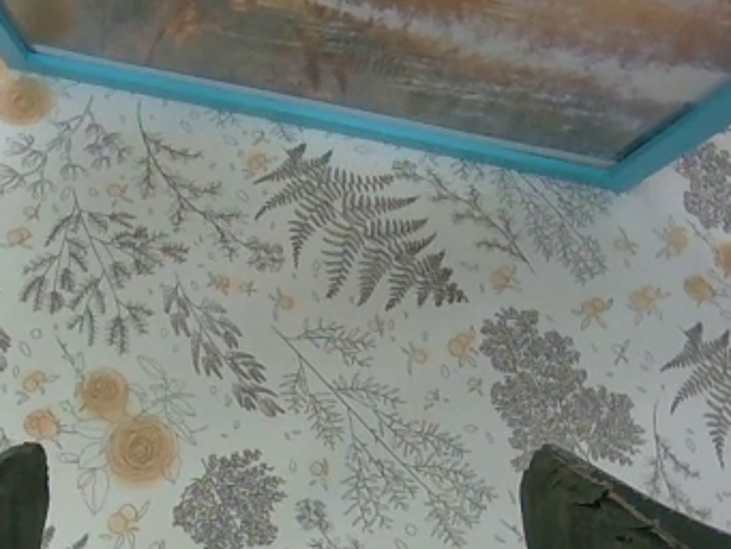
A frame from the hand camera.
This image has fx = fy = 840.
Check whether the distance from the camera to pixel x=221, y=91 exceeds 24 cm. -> Yep.
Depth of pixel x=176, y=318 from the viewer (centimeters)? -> About 50.0 cm.
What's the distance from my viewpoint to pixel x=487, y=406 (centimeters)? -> About 50.7 cm.
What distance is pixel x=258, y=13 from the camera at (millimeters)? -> About 461 mm.
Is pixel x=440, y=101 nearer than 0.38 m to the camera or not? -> Nope.
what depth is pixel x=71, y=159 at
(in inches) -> About 21.5 in.
